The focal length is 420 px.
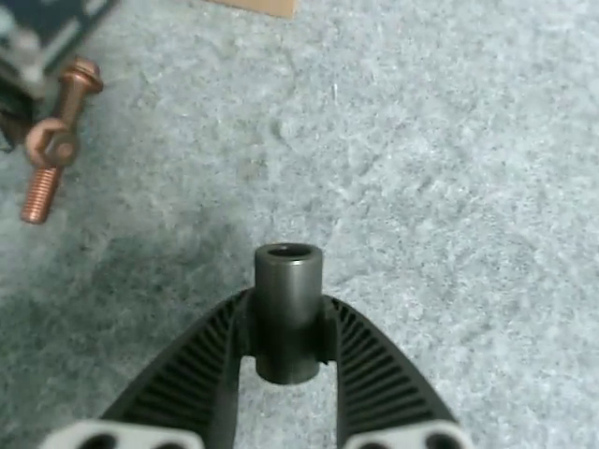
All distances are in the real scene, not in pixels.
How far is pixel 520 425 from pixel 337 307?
10.2 centimetres

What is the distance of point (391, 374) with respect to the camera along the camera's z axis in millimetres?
91

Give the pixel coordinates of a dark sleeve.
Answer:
(288, 282)

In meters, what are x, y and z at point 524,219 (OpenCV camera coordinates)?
(0.100, -0.003, 0.198)

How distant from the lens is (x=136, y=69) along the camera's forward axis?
0.198 m

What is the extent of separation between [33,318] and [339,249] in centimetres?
11.9

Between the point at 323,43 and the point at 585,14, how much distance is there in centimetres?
16.7

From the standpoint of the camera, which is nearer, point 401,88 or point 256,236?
point 256,236

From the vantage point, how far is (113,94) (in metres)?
0.192

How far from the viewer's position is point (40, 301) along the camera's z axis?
0.157 metres

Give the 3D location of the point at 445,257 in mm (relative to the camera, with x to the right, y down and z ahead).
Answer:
(59, 14, 185)

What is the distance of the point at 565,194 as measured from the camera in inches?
8.09

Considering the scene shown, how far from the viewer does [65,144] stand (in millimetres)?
161

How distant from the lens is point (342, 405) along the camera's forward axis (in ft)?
0.285

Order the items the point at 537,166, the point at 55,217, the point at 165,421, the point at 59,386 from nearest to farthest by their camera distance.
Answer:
the point at 165,421, the point at 59,386, the point at 55,217, the point at 537,166

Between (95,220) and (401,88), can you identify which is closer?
(95,220)

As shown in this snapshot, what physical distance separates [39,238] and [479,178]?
0.630 feet

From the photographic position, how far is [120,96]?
0.192 m
